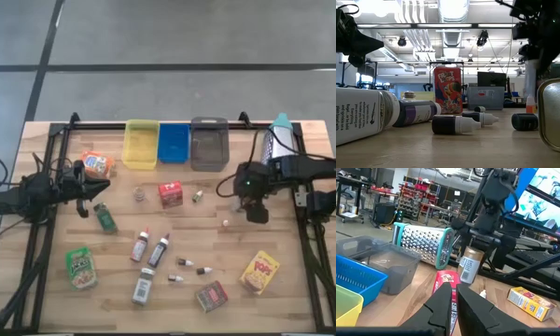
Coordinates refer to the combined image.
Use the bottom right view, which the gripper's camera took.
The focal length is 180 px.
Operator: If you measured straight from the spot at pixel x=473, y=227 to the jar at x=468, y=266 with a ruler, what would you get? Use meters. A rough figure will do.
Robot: about 0.11 meters
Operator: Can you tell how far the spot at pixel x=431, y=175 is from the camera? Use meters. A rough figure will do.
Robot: about 4.22 meters
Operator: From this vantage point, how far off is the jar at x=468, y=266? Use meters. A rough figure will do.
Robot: about 0.52 meters
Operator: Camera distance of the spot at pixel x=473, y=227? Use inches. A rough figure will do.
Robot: about 20 inches
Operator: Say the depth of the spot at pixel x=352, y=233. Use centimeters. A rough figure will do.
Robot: about 293 centimeters
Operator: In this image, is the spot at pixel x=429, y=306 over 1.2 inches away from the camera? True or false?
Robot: true
